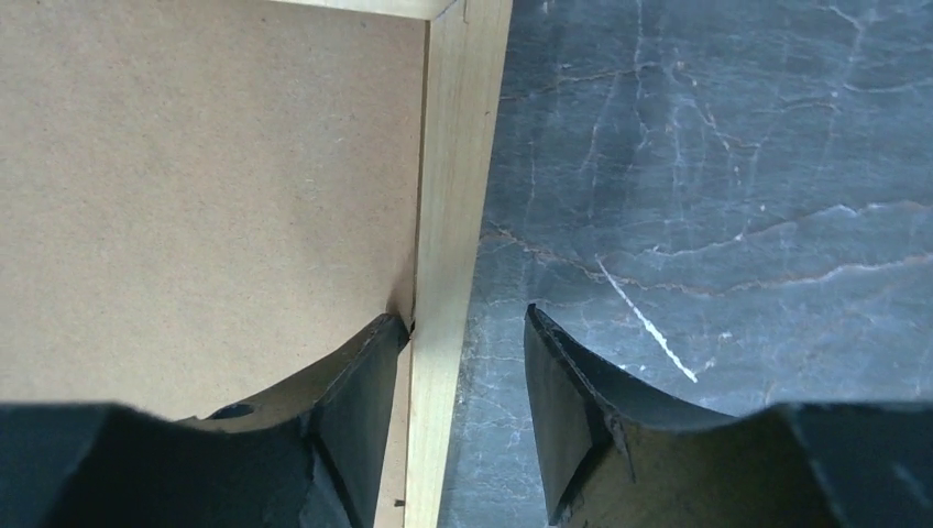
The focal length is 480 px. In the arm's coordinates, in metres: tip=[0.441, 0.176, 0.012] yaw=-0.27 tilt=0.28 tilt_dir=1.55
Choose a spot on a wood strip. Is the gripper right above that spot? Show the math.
Wood strip: at (468, 32)
Spot straight below the gripper: (460, 309)
Error right in the image ≈ 0.002 m
Error up in the image ≈ 0.082 m
Image right, in the arm's axes = (cos(yaw), sin(yaw)) = (cos(-0.27), sin(-0.27)) = (0.964, -0.267)
Image up, in the arm's axes = (-sin(yaw), cos(yaw)) = (0.267, 0.964)
Move = error right × image right + error up × image up = 0.002 × (0.964, -0.267) + 0.082 × (0.267, 0.964) = (0.024, 0.079) m
Goal = tip + move = (0.441, 0.176) + (0.024, 0.079) = (0.465, 0.255) m
Length of the move = √(0.024² + 0.079²) = 0.083 m
Lined up (within 0.02 m)? 0.083 ≥ 0.02, so no
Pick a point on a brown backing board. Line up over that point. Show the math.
Brown backing board: at (211, 121)
Spot straight below the gripper: (460, 309)
Error right in the image ≈ -0.063 m
Error up in the image ≈ 0.062 m
Image right, in the arm's axes = (cos(yaw), sin(yaw)) = (cos(-0.27), sin(-0.27)) = (0.964, -0.267)
Image up, in the arm's axes = (-sin(yaw), cos(yaw)) = (0.267, 0.964)
Move = error right × image right + error up × image up = -0.063 × (0.964, -0.267) + 0.062 × (0.267, 0.964) = (-0.044, 0.077) m
Goal = tip + move = (0.441, 0.176) + (-0.044, 0.077) = (0.397, 0.253) m
Length of the move = √((-0.044)² + 0.077²) = 0.089 m
Lined up before moving (within 0.02 m)? 0.089 ≥ 0.02, so no
